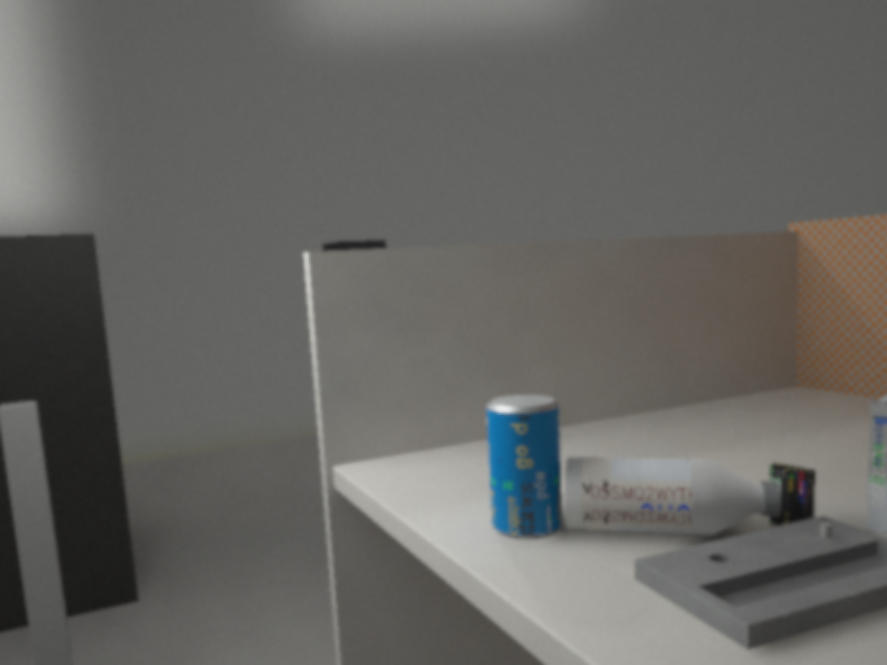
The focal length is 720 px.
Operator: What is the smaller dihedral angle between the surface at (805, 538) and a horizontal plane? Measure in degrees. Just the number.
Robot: 0
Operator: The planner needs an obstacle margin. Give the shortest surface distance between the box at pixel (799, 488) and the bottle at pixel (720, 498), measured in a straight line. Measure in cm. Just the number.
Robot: 0.9
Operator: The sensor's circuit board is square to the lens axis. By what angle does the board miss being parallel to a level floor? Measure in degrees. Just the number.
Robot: 85
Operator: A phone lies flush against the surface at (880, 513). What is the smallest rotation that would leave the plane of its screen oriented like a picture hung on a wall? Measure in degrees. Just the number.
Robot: 0
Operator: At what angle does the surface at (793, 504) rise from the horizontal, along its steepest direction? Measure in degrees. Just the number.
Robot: 90
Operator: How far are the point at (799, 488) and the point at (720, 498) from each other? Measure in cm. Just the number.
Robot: 8.1
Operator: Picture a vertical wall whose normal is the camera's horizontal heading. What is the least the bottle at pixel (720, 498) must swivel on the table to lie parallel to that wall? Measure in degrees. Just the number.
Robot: 15
